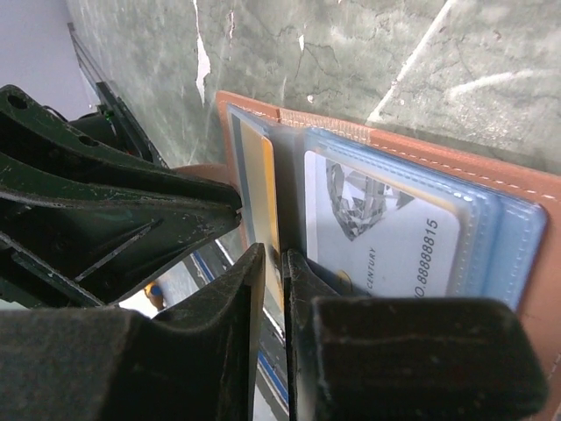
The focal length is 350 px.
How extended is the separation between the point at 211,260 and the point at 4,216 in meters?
0.17

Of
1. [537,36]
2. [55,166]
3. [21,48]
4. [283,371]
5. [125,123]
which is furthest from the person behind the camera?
[21,48]

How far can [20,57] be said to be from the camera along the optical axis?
55.7 cm

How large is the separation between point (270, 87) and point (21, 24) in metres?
0.62

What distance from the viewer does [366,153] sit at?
0.10 meters

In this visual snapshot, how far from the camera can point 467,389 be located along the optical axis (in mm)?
29

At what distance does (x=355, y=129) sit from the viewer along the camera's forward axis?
0.335ft

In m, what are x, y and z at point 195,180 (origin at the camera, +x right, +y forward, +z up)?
(-0.046, 0.174, 0.014)

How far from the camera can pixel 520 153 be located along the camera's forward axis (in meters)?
0.07

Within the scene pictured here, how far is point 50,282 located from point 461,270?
166 millimetres

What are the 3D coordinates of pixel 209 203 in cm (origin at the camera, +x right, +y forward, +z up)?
(-3.7, 16.3, 0.2)

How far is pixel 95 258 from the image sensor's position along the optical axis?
0.531ft

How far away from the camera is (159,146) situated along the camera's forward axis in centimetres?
32.4

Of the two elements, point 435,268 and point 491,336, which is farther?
point 435,268

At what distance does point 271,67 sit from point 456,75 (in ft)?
0.24

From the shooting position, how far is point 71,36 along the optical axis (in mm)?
578

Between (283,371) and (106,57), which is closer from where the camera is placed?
(283,371)

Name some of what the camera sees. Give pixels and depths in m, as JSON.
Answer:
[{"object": "silver card", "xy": [386, 228], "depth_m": 0.091}, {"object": "holder", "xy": [491, 175], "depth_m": 0.072}, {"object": "gold card", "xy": [259, 175], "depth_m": 0.151}]
